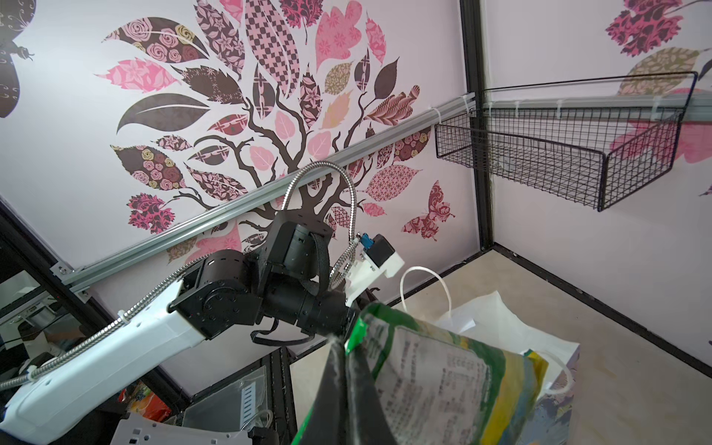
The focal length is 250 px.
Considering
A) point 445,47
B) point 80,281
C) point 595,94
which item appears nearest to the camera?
point 595,94

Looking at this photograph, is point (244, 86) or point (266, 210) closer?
point (244, 86)

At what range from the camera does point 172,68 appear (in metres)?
0.47

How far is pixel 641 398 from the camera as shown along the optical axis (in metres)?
0.42

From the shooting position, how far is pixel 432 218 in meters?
0.77

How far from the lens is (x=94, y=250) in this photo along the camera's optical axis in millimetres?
519

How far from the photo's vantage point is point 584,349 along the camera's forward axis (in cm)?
50.3

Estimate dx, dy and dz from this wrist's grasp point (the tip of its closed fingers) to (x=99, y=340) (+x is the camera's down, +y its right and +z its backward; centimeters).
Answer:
(7.6, -25.4, -16.4)

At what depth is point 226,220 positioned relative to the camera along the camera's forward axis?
22.28 inches

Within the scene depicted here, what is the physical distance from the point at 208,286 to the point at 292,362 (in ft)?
1.83

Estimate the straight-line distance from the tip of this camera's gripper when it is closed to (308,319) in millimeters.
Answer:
226

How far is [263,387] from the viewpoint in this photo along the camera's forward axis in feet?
2.14

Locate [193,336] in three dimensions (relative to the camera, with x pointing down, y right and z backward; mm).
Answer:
(129, -167, -275)

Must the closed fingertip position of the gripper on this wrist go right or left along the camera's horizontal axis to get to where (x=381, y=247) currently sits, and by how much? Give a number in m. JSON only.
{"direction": "right", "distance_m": 0.048}

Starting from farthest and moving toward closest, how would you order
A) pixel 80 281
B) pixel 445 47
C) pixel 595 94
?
1. pixel 445 47
2. pixel 80 281
3. pixel 595 94

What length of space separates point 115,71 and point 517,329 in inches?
29.26

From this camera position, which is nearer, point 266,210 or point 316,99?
point 316,99

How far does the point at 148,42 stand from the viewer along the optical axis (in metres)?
0.44

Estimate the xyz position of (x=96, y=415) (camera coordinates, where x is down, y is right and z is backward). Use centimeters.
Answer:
(23.0, -29.8, -29.9)

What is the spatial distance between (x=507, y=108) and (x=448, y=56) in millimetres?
188

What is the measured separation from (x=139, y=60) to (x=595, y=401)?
0.99 m

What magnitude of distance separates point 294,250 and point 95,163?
18.78 inches

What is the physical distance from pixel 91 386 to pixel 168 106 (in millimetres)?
431

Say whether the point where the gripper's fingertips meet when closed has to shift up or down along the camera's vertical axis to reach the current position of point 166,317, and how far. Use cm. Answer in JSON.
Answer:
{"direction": "down", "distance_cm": 5.5}

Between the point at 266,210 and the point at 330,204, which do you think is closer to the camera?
the point at 266,210

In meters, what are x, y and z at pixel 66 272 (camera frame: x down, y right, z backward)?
(0.117, -0.561, -0.501)

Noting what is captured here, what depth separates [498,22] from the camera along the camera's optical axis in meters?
0.56
